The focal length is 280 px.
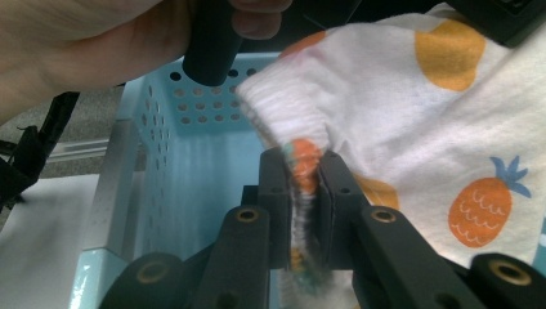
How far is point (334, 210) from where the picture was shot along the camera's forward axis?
0.073m

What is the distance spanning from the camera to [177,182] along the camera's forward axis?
23.4 centimetres

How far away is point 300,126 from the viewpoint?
0.318 ft

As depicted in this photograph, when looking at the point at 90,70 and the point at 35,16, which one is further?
the point at 90,70

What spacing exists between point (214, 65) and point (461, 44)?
0.331 feet

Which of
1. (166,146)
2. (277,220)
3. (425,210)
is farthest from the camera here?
(166,146)

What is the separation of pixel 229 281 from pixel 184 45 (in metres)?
0.115

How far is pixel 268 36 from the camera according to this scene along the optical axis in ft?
0.404

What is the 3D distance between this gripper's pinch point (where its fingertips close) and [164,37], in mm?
82

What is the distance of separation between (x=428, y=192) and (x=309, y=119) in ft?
0.181

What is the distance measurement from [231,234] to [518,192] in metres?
0.115

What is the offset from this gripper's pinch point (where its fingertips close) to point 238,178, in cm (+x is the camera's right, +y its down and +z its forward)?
(-3.8, 1.4, 12.9)

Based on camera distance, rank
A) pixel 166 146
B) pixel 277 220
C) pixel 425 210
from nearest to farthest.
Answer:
pixel 277 220 → pixel 425 210 → pixel 166 146

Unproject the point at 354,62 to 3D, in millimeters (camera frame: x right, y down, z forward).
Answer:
(32, -36, 110)

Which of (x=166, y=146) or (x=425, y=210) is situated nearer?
(x=425, y=210)

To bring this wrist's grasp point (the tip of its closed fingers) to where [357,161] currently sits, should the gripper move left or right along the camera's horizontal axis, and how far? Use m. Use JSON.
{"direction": "right", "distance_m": 0.025}

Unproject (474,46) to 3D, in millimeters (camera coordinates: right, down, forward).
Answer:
(72, -38, 98)

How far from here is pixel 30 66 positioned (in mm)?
110

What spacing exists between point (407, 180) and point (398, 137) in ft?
0.057

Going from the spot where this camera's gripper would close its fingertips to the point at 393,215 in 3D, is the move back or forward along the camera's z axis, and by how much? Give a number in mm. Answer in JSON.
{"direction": "back", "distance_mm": 44}

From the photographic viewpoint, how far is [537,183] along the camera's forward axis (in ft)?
0.355

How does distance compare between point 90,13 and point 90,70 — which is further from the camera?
point 90,70

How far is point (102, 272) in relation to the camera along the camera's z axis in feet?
0.372

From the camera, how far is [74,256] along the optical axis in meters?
0.197

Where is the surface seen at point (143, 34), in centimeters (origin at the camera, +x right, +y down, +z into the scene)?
(-5.5, -5.1, 11.9)

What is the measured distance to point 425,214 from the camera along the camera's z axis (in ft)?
0.348
